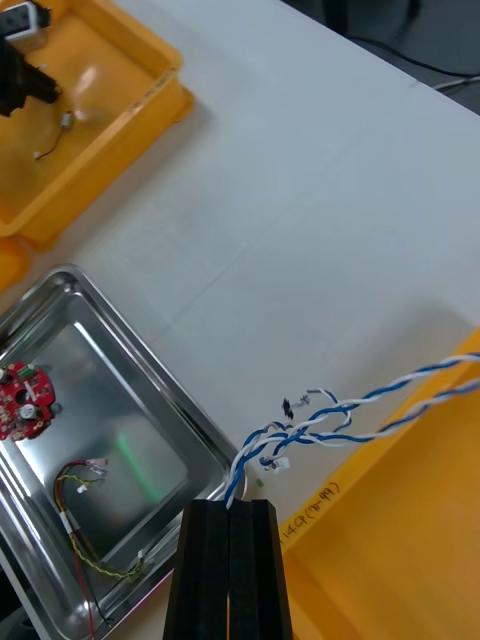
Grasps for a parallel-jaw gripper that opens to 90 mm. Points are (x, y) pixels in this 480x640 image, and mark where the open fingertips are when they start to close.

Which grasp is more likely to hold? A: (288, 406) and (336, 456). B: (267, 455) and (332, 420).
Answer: A

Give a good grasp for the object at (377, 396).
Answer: [[292, 403], [336, 456]]

